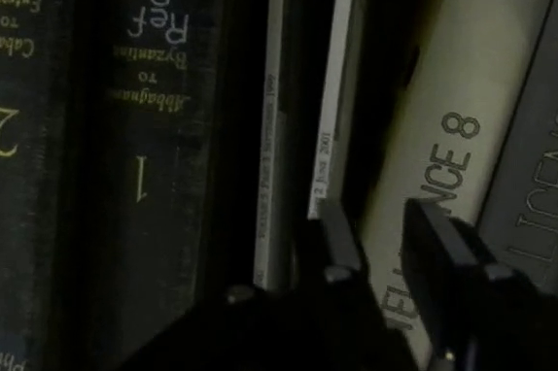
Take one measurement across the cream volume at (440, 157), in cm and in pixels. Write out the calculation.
Physical size ≈ 4.3 cm
Edges: (388, 140), (491, 174)
Apparent size = sqrt((491 - 388)^2 + (174 - 140)^2) = 108 px
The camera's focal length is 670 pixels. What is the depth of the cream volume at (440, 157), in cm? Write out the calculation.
Distance = focal length * physical size / apparent size = 670 * 4.3 / 108 = 26.7 cm
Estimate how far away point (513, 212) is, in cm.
26.7
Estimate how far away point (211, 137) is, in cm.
22.8
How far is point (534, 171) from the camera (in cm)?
26.3
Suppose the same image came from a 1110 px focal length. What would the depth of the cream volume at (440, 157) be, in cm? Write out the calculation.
Distance = focal length * physical size / apparent size = 1110 * 4.3 / 108 = 44.2 cm
